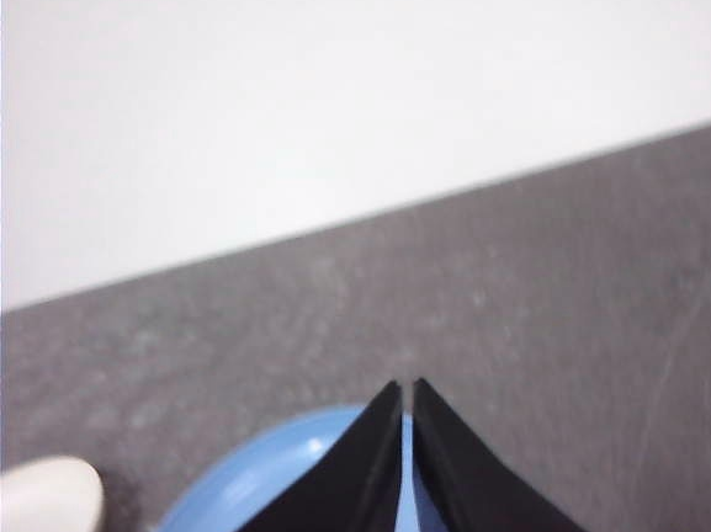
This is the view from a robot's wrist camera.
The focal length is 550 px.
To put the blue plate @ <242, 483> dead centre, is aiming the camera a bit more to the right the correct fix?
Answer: no
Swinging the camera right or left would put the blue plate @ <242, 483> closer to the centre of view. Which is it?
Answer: left
